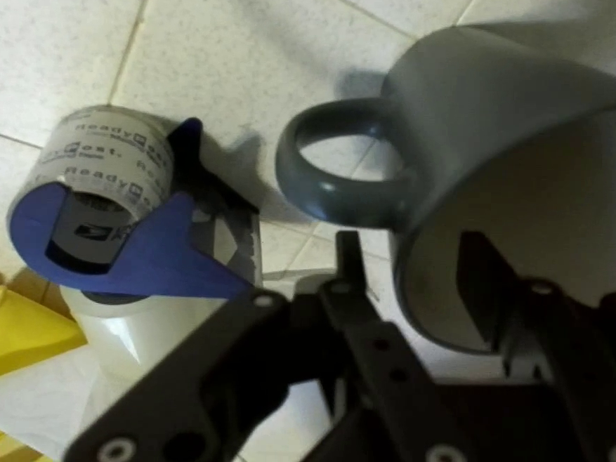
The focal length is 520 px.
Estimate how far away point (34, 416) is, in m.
0.220
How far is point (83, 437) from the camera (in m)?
0.081
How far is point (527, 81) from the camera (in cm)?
13.5
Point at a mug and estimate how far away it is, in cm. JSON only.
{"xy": [568, 190], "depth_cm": 18.8}
